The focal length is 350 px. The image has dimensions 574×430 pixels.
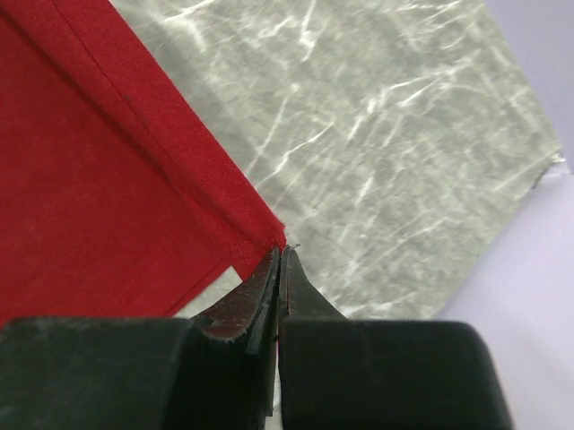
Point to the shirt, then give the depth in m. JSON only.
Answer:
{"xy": [108, 196], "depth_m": 0.175}

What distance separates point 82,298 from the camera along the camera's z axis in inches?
6.80

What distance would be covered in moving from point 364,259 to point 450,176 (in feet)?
0.306

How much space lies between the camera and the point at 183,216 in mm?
189

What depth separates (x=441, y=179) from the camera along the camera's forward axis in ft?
0.842

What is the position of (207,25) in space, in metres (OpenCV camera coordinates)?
(-0.047, -0.102, 0.191)

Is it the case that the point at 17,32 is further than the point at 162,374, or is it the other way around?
the point at 17,32

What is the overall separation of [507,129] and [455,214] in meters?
0.086

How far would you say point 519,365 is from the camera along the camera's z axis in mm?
240

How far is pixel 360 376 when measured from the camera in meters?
0.031

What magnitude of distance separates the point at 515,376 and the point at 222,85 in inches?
10.54

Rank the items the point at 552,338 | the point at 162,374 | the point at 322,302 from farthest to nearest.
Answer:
the point at 552,338 > the point at 322,302 > the point at 162,374

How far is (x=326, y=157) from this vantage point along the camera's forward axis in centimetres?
22.1

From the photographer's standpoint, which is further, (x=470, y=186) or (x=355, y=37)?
(x=470, y=186)

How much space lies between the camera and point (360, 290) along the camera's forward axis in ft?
0.771

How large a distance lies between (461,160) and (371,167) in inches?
3.15

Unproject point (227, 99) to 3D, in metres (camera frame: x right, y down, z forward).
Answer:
(-0.037, -0.063, 0.197)

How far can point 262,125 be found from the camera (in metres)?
0.205
